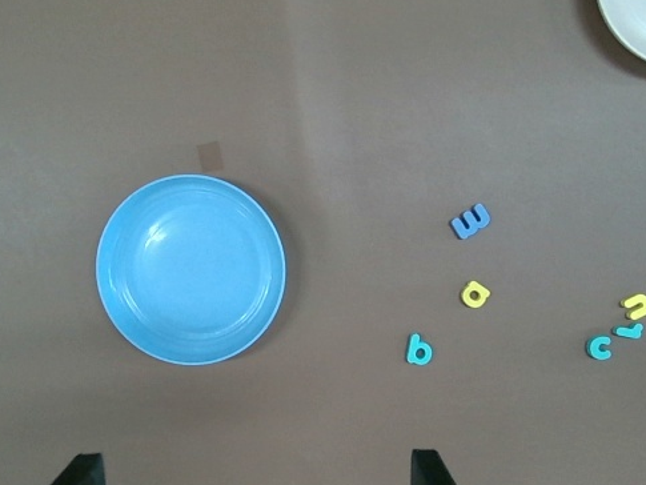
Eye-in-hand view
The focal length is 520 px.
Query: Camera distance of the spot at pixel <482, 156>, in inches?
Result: The spot at pixel <482, 156> sits about 21.6 inches away.
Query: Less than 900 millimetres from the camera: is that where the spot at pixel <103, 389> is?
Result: Yes.
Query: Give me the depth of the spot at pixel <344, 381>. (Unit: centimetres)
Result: It's roughly 55.6 centimetres from the lens.
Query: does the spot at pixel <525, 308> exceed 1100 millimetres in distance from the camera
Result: No.
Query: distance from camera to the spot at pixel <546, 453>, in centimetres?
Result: 56.2 centimetres from the camera.
